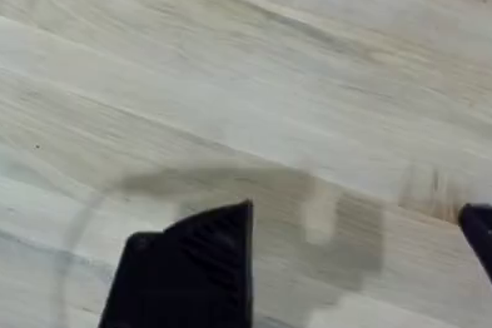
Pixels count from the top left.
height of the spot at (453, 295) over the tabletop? 0.000 metres.
